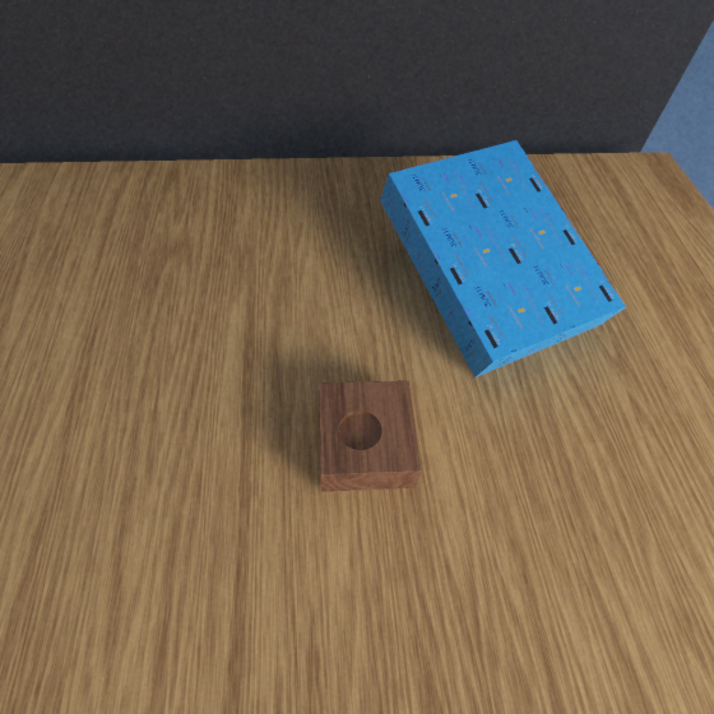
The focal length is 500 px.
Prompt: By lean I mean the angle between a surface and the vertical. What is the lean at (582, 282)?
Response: Around 74 degrees.

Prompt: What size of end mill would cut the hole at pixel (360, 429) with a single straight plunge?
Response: Around 3.6 centimeters.

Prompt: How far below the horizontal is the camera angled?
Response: Around 55 degrees.

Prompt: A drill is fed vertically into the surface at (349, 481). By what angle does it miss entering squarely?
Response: Around 90 degrees.

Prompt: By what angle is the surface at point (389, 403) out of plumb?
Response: Around 90 degrees.

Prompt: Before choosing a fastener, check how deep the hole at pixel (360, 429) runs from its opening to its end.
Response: Around 0.7 centimeters.

